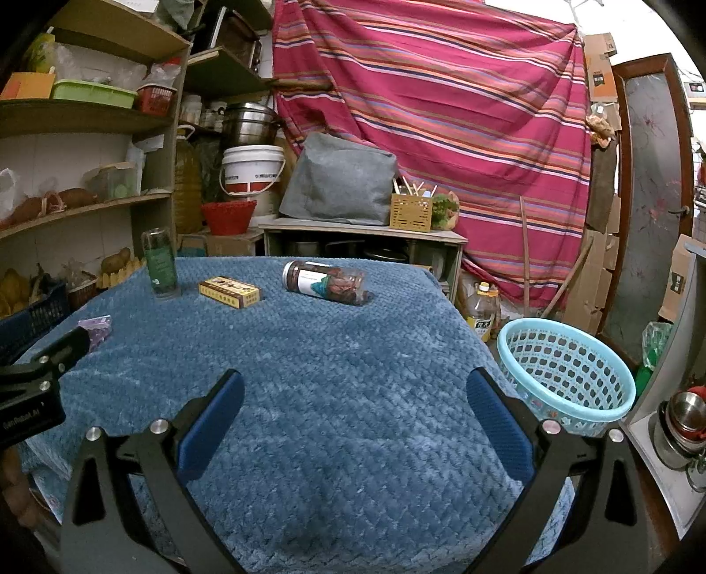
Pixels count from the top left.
Does the point at (453, 134) or the point at (247, 421) sit farther from the camera?
=> the point at (453, 134)
From where the camera is, is the point at (156, 131) the more distant one compared to the point at (159, 330)? Return a boolean.
=> true
Camera distance of the point at (177, 90) (mm)?
=> 629mm
Depth estimate for the point at (315, 111), please. Give it in mm.
=> 1117mm
I'd like the distance from the camera to the point at (276, 211). Give it in mm.
=> 1194mm
